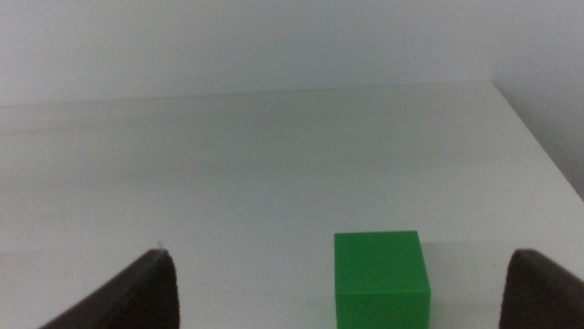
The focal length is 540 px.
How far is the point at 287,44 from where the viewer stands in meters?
0.622

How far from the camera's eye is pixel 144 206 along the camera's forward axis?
46.3 centimetres

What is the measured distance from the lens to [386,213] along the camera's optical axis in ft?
1.439

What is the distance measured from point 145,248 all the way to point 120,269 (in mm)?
25

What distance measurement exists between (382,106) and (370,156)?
109 mm

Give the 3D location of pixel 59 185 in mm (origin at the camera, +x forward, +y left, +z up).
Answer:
(497, 209, -19)

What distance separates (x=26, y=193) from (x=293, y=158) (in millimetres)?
240

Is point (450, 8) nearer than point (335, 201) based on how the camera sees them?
No

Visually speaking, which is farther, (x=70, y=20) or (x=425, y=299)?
(x=70, y=20)

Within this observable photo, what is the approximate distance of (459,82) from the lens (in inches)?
25.39

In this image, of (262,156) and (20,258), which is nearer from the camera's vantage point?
(20,258)

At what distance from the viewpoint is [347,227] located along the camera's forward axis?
1.396 feet

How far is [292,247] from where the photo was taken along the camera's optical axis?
1.342 ft

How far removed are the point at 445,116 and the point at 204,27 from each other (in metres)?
0.288

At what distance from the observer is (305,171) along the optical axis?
0.497 meters

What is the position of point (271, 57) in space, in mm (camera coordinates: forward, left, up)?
(631, 24, 126)

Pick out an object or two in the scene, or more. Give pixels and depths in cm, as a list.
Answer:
- green cube (382,291): 28.7 cm

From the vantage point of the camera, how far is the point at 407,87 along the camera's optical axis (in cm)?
64.0
